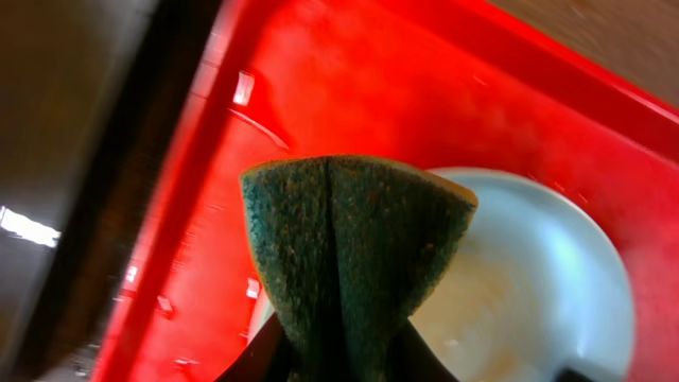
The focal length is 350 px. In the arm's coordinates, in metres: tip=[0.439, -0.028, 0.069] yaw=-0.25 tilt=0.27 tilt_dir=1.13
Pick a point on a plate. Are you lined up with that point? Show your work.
Plate: at (530, 287)
Where the gripper would land: (331, 230)
Error right in the picture ≈ 0.105 m
Error up in the picture ≈ -0.032 m
Picture right, in the arm's axes = (cos(yaw), sin(yaw)) = (cos(-0.25), sin(-0.25)) = (0.969, -0.247)
Picture up, in the arm's axes = (-sin(yaw), cos(yaw)) = (0.247, 0.969)
Move = error right × picture right + error up × picture up = 0.105 × (0.969, -0.247) + (-0.032) × (0.247, 0.969) = (0.094, -0.057) m
Goal = tip + move = (0.439, -0.028) + (0.094, -0.057) = (0.533, -0.085) m
Length of the move = √(0.094² + (-0.057)²) = 0.110 m
Lined up (within 0.02 m)? 0.110 ≥ 0.02, so no
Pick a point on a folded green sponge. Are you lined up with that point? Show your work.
Folded green sponge: at (354, 244)
Where the gripper would land: (331, 230)
Error right in the picture ≈ 0.002 m
Error up in the picture ≈ 0.028 m (measured parallel to the ground, though from here the point appears below the landing spot)
Picture right, in the arm's axes = (cos(yaw), sin(yaw)) = (cos(-0.25), sin(-0.25)) = (0.969, -0.247)
Picture up, in the arm's axes = (-sin(yaw), cos(yaw)) = (0.247, 0.969)
Move = error right × picture right + error up × picture up = 0.002 × (0.969, -0.247) + 0.028 × (0.247, 0.969) = (0.009, 0.027) m
Goal = tip + move = (0.439, -0.028) + (0.009, 0.027) = (0.448, -0.001) m
Length of the move = √(0.009² + 0.027²) = 0.028 m
Lined up (within 0.02 m)? 0.028 ≥ 0.02, so no
